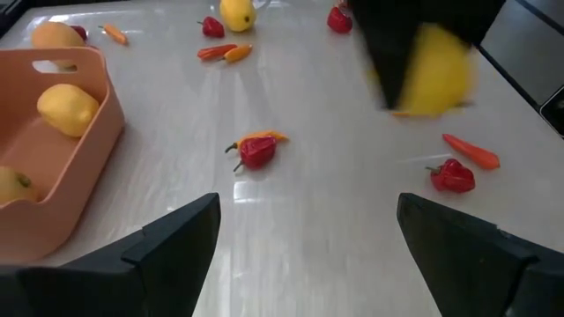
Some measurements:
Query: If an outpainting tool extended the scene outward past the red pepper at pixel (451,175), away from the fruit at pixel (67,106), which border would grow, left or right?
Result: right
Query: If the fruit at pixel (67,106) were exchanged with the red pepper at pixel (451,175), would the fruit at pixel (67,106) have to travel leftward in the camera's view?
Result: no
